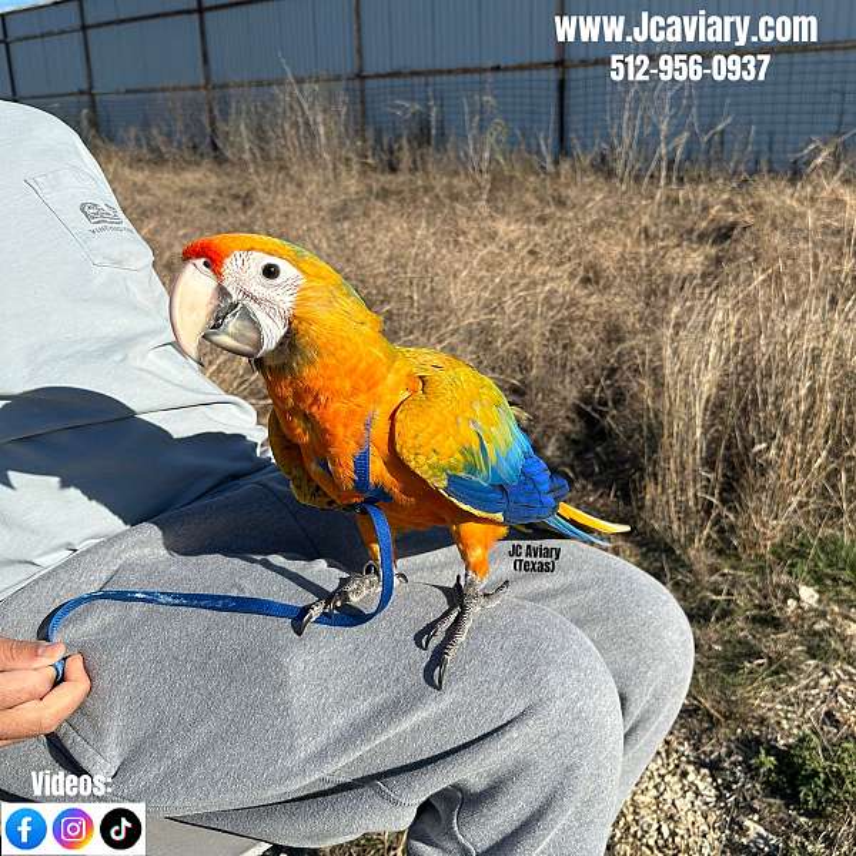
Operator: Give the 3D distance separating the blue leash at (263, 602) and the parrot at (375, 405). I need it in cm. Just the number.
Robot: 13.8
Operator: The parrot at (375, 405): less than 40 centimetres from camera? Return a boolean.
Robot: False
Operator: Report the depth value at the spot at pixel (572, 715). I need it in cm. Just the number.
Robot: 73.2
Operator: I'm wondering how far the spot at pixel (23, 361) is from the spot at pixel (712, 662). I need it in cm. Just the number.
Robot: 62.0
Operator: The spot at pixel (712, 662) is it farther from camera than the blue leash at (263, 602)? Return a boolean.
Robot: True
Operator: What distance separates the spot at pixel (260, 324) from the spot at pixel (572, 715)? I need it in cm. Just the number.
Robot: 28.3
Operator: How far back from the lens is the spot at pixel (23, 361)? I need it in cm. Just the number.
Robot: 82.8
